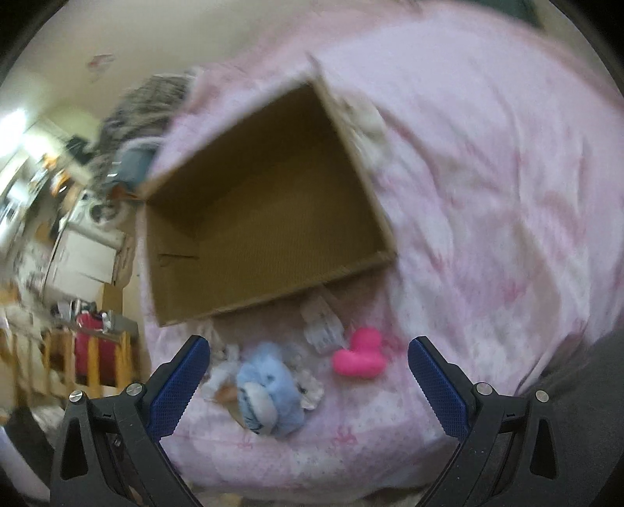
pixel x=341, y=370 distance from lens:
0.180 m.
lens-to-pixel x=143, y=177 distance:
0.532 m.
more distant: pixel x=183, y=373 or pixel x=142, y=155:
Pixel x=142, y=155.
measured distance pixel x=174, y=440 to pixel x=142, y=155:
0.751 m.
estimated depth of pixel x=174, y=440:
0.273 m.
